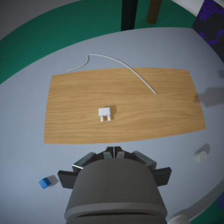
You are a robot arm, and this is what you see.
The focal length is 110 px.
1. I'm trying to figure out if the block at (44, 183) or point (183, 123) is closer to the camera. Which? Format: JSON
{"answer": "block at (44, 183)"}
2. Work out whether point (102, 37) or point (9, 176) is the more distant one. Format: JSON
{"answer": "point (102, 37)"}
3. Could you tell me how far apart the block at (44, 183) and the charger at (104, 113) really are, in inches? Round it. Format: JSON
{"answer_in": 12}
